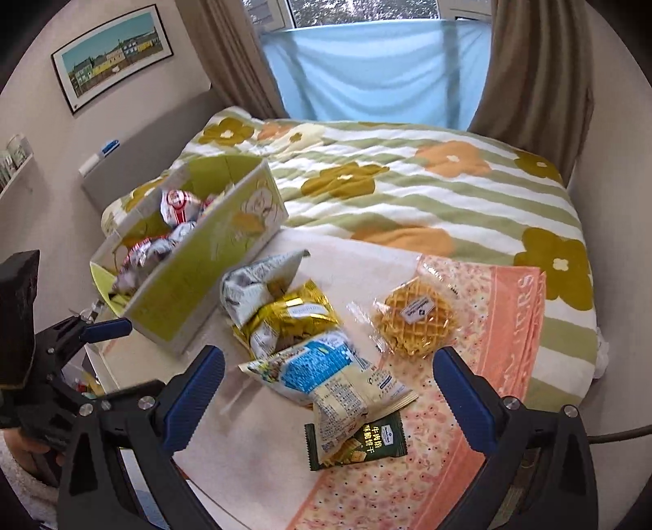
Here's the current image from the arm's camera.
Operator: Which is closer to the camera if you compare the spot at 351,164 and the green box located at 195,281?
[A] the spot at 351,164
[B] the green box located at 195,281
Robot: [B] the green box located at 195,281
Operator: How far is the spot at 530,189 from me, looking through this camera?
[A] 5.016 meters
[B] 2.454 meters
[C] 1.200 meters
[D] 0.587 meters
Robot: [D] 0.587 meters
Operator: What is the distance between the camera and the spot at 387,243?
[A] 0.299 meters
[B] 0.585 meters
Robot: [B] 0.585 meters
Operator: What's the spatial distance between the spot at 351,164 and the green box located at 195,281?
[A] 0.734 meters
[B] 1.076 meters
Robot: [A] 0.734 meters
Operator: Of the spot at 184,425 and the spot at 415,98, which has the smaller depth?
[A] the spot at 415,98
[B] the spot at 184,425
Robot: [B] the spot at 184,425
Operator: Pick the farther one: the spot at 492,189 or the spot at 257,332.
[A] the spot at 492,189
[B] the spot at 257,332
Robot: [A] the spot at 492,189
Operator: How far does the spot at 257,332 sit from the spot at 415,98?
[A] 0.832 meters
[B] 1.419 meters
[C] 2.420 meters
[D] 4.126 meters
Robot: [B] 1.419 meters
Operator: How far does the spot at 492,189 sit from the spot at 184,425?
[A] 0.860 meters
[B] 1.442 meters
Robot: [A] 0.860 meters
